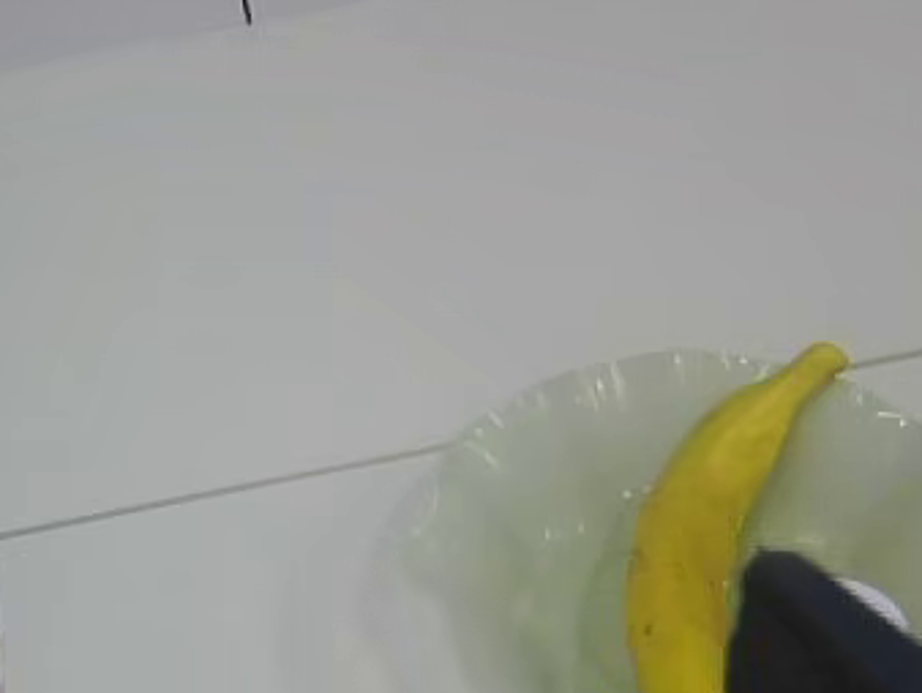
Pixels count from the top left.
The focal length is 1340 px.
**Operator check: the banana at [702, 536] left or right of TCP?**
right

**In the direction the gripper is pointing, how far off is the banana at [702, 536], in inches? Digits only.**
14.3

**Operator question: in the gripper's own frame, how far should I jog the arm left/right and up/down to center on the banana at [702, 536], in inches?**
right 5.5 and down 8.1

